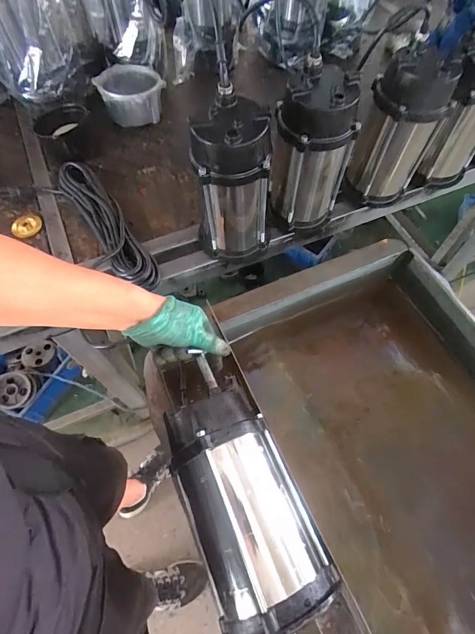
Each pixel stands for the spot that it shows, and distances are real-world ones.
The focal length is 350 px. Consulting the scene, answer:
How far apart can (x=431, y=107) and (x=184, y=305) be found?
1.737ft

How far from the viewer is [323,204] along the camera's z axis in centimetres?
68.8

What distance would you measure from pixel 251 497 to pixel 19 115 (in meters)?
1.092

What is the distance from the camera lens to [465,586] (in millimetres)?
647

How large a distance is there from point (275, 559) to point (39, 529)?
0.770 feet

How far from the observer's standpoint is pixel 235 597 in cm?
36.2

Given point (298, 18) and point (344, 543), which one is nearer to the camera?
point (344, 543)

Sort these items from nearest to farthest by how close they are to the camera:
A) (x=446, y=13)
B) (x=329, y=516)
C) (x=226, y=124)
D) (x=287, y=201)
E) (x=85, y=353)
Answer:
(x=226, y=124), (x=329, y=516), (x=287, y=201), (x=85, y=353), (x=446, y=13)

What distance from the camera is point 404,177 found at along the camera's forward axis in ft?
2.399

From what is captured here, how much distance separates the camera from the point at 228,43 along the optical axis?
1045 millimetres

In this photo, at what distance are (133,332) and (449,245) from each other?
4.542ft

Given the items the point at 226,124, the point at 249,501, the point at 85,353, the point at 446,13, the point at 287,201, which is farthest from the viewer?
the point at 446,13

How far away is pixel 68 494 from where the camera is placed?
1.250 ft

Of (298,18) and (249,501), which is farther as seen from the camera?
(298,18)

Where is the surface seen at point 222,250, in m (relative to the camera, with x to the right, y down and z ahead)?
(-0.029, -0.130, 0.687)

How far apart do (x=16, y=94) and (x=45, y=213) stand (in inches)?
15.03

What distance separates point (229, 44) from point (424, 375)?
1.061 meters

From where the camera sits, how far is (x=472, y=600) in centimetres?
62.8

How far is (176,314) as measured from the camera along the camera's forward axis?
46.2 centimetres

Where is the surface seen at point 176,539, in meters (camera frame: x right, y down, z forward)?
(-0.198, 0.729, 1.157)

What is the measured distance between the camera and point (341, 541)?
0.539 metres

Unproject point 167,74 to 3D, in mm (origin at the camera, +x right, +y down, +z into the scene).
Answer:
(-197, -687, 1001)

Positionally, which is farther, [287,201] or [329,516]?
[287,201]
